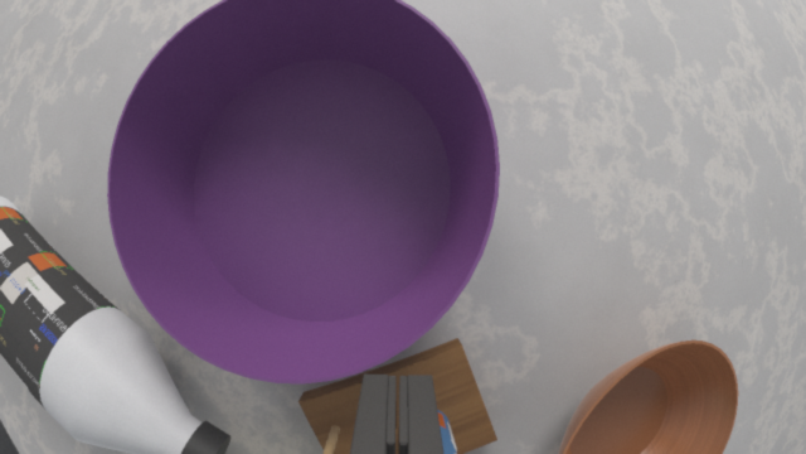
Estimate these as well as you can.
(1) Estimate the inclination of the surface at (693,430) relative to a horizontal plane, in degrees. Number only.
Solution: 57
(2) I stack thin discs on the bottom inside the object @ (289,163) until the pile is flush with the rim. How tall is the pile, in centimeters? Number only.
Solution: 6
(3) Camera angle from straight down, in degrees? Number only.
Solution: 1
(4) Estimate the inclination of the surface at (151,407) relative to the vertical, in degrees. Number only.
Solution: 30
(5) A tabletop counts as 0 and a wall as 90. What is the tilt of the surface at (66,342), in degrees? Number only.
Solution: 44
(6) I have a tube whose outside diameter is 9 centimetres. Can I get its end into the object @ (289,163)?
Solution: Yes.
